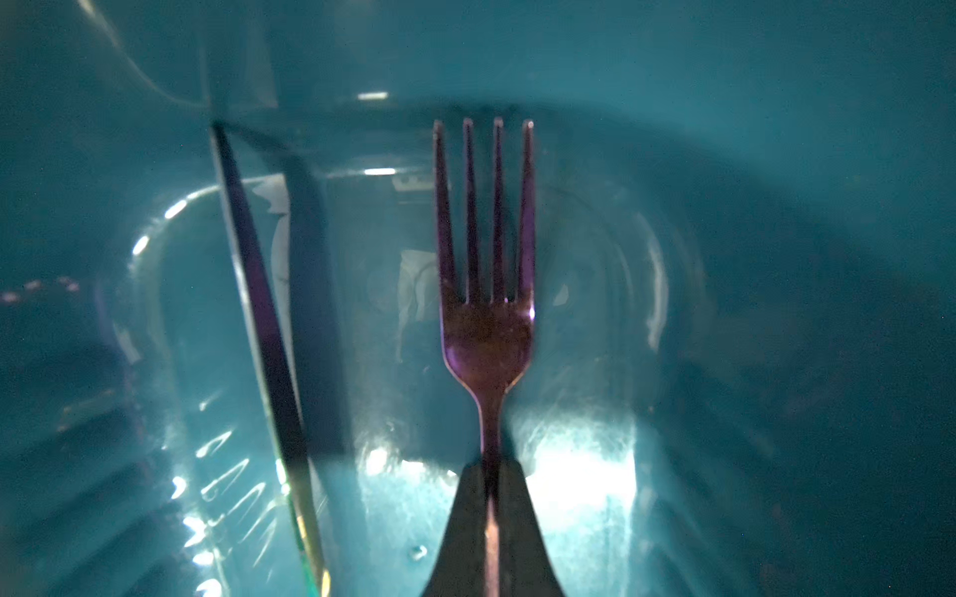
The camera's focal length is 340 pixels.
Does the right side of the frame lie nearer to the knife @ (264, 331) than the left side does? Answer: No
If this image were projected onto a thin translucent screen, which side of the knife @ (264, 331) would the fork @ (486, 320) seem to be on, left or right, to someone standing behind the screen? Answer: Left
